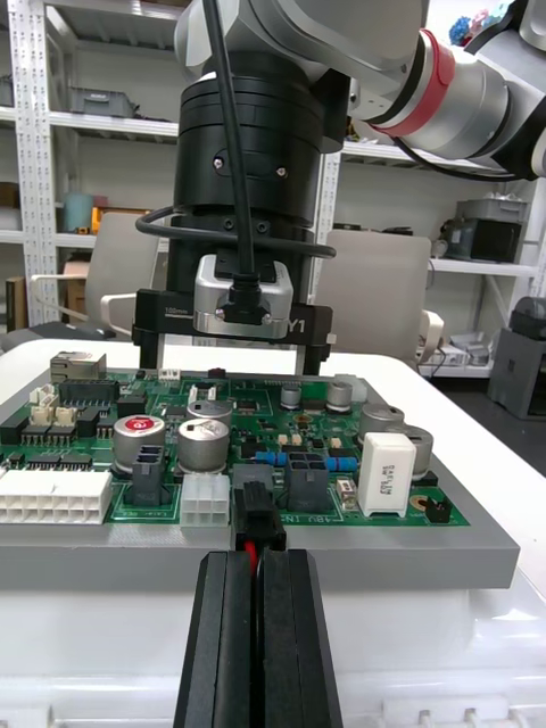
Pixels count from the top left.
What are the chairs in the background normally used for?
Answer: Sitting on
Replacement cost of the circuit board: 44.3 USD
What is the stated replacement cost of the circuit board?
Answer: 44.3 USD
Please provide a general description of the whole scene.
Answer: A green circuit board populated with electronic components rests on a grey base, with black gripper fingers reaching towards it from the foreground. A robotic arm with black and silver sections stands behind it. Office chairs and white storage shelves are visible in the background.
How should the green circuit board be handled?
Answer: Hold it carefully by its edges and avoid pressing on the components or exposing them to static electricity.
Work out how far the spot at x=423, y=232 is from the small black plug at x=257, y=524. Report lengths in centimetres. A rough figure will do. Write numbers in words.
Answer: Two hundred ninety-eight centimetres.
